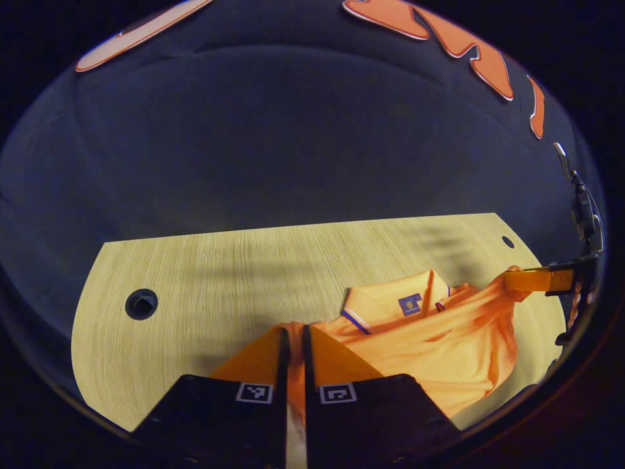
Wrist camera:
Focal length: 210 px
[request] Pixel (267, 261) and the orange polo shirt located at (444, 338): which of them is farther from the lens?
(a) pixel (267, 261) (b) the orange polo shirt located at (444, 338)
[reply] (a) pixel (267, 261)
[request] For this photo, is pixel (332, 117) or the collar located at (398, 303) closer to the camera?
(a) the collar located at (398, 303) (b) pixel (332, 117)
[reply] (b) pixel (332, 117)
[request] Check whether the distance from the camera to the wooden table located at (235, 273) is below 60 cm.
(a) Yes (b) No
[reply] (a) Yes
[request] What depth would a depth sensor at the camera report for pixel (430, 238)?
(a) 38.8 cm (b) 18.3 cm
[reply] (a) 38.8 cm
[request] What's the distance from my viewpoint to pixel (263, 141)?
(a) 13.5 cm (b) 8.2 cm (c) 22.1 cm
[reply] (c) 22.1 cm
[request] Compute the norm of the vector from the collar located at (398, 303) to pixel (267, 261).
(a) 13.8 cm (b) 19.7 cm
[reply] (b) 19.7 cm
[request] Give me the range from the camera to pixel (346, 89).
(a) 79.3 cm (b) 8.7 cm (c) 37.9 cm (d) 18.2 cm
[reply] (d) 18.2 cm
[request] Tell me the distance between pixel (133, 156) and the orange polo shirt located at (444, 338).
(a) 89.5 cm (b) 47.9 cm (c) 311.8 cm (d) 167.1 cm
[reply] (b) 47.9 cm
